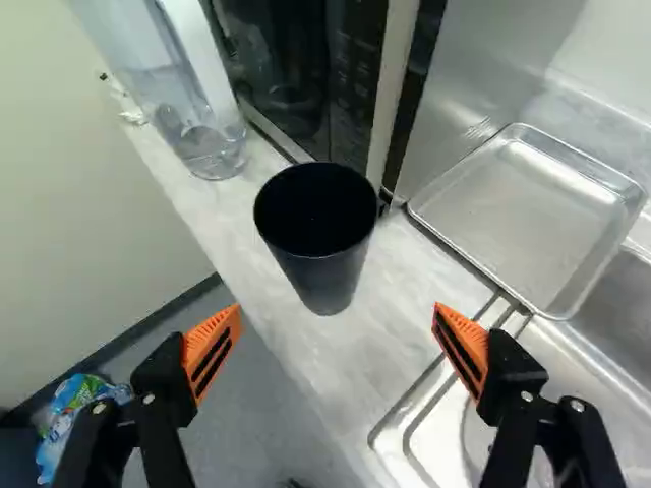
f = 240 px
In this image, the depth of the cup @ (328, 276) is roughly 0.178 metres.
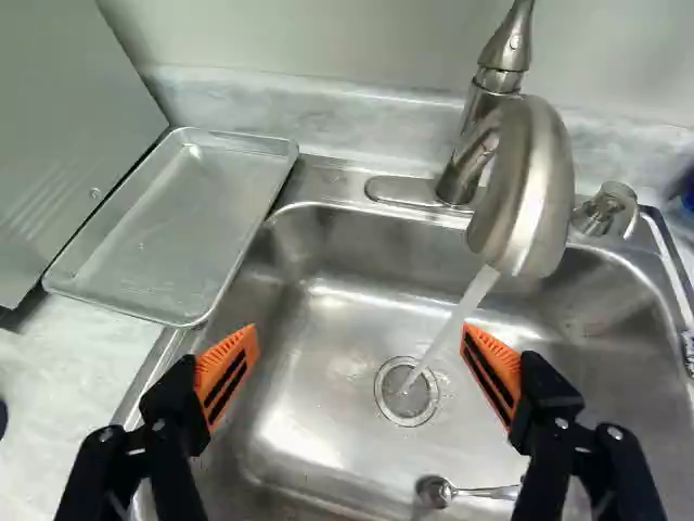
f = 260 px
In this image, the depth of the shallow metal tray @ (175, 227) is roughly 0.366 metres.
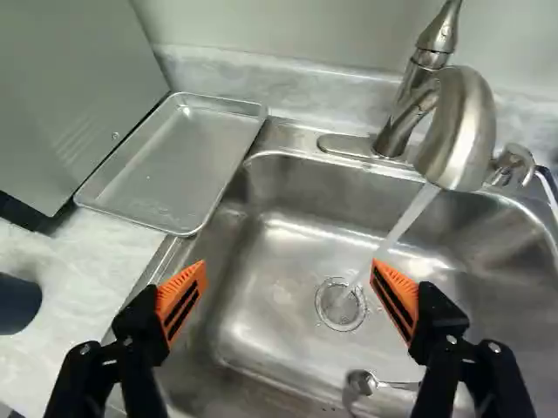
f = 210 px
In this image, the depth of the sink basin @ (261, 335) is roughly 0.433 metres.
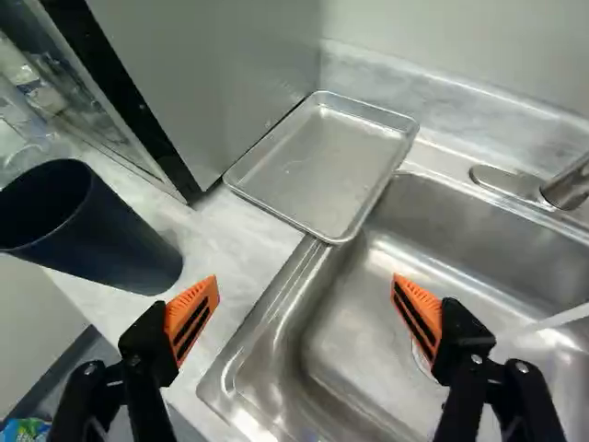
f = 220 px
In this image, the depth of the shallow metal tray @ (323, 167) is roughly 0.396 metres.
